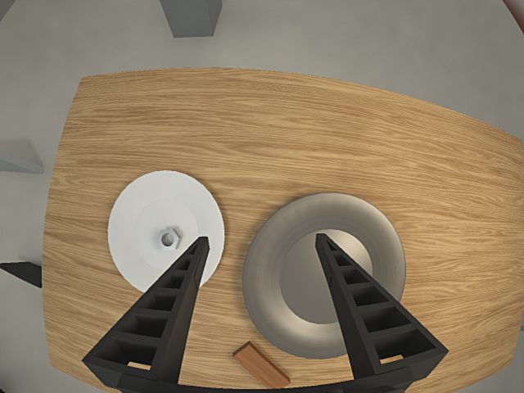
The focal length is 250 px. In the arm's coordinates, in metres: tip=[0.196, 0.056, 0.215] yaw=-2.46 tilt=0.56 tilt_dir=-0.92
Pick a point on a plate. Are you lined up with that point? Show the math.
Plate: at (297, 274)
Where the gripper would land: (258, 237)
Error right in the image ≈ 0.059 m
Error up in the image ≈ -0.059 m
Image right, in the arm's axes = (cos(yaw), sin(yaw)) = (cos(-2.46), sin(-2.46)) = (-0.777, -0.630)
Image up, in the arm's axes = (-sin(yaw), cos(yaw)) = (0.630, -0.777)
Move = error right · image right + error up · image up = 0.059 · (-0.777, -0.630) + (-0.059) · (0.630, -0.777) = (-0.083, 0.009) m
Target = tip + move = (0.196, 0.056) + (-0.083, 0.009) = (0.113, 0.065) m
Length of the move = √((-0.083)² + 0.009²) = 0.083 m
Lined up (within 0.02 m)? 0.083 ≥ 0.02, so no
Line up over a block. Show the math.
Block: at (260, 367)
Where the gripper would land: (258, 237)
Error right in the image ≈ -0.001 m
Error up in the image ≈ -0.211 m
Image right, in the arm's axes = (cos(yaw), sin(yaw)) = (cos(-2.46), sin(-2.46)) = (-0.777, -0.630)
Image up, in the arm's axes = (-sin(yaw), cos(yaw)) = (0.630, -0.777)
Move = error right · image right + error up · image up = -0.001 · (-0.777, -0.630) + (-0.211) · (0.630, -0.777) = (-0.132, 0.165) m
Target = tip + move = (0.196, 0.056) + (-0.132, 0.165) = (0.064, 0.221) m
Length of the move = √((-0.132)² + 0.165²) = 0.211 m
Lined up already (within 0.02 m)? 0.211 ≥ 0.02, so no
